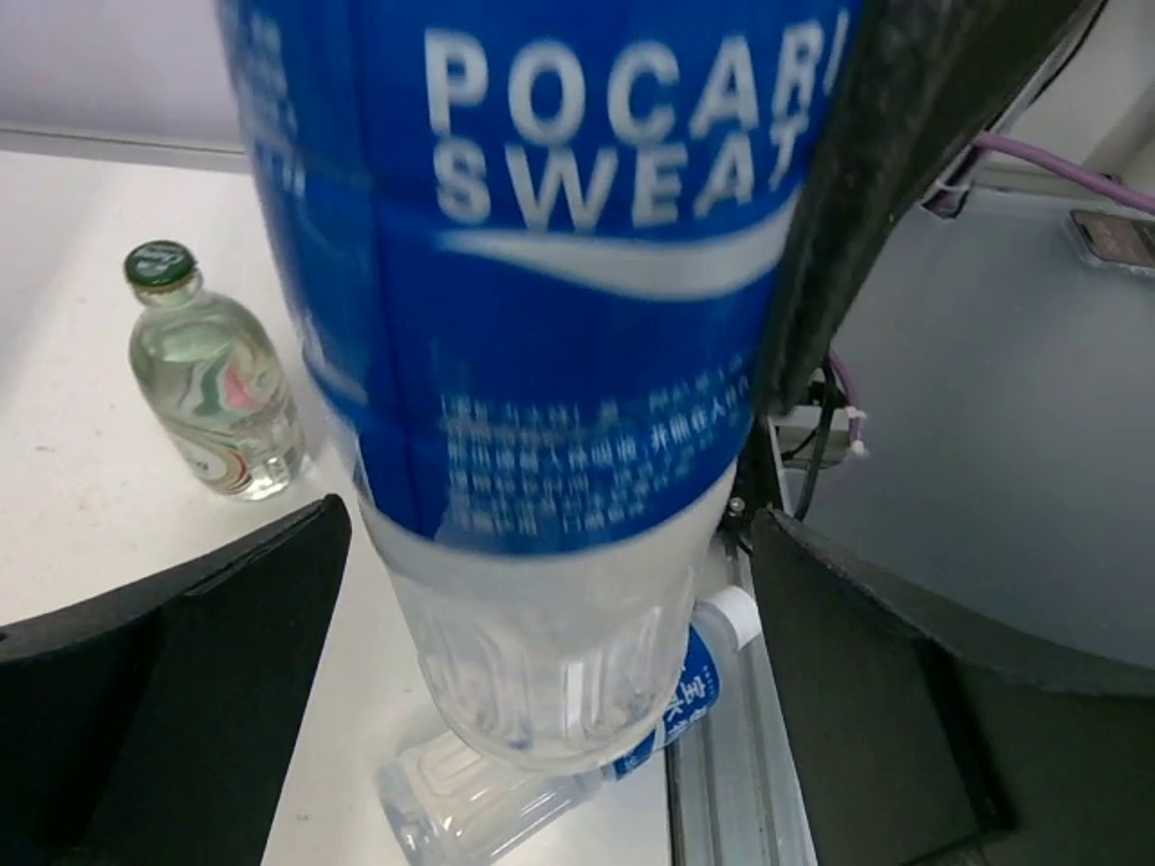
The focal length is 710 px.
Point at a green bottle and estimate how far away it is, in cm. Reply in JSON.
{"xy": [203, 356], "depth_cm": 32.2}
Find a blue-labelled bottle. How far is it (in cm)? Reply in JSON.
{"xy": [527, 199], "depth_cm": 5.3}
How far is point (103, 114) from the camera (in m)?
0.605
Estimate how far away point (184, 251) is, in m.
0.299
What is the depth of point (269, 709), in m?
0.114
